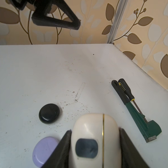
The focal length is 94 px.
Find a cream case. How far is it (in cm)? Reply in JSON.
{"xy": [93, 145], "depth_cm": 7.2}
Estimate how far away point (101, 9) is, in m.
0.57
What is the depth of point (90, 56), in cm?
51.6
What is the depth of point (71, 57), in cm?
46.6
